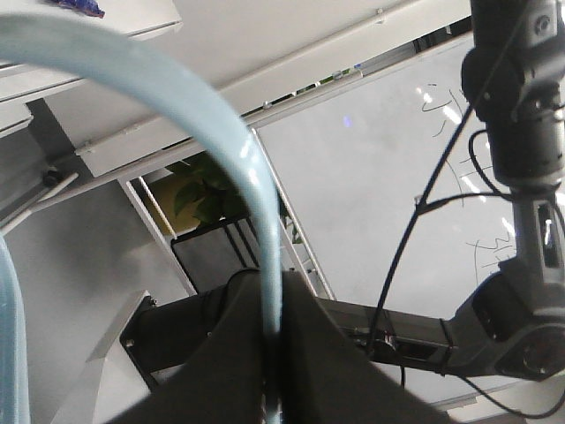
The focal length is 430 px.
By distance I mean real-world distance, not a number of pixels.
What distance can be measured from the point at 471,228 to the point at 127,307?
37.22 inches

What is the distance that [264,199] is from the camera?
87 millimetres

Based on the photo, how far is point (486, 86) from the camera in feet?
1.15

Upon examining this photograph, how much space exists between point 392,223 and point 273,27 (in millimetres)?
627

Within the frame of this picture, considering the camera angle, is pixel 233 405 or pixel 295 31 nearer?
pixel 233 405

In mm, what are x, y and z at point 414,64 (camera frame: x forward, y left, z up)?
(1037, -349, 305)

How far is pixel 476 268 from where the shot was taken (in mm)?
1178

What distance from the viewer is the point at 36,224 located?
4.401 ft

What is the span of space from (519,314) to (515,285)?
27 mm

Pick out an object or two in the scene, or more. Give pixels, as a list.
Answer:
- pale blue hoop handle (224, 141)

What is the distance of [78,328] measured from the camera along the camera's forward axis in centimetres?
139.1

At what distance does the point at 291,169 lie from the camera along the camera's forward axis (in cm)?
118.3

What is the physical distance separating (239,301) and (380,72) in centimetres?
104.8

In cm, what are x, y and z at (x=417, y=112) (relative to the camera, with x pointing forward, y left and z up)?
(107.1, -36.7, 19.7)

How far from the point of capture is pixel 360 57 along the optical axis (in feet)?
3.86

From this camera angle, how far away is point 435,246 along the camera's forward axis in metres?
1.17

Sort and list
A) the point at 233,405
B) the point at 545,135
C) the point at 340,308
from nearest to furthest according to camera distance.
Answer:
the point at 233,405
the point at 545,135
the point at 340,308

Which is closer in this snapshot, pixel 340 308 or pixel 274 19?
pixel 340 308
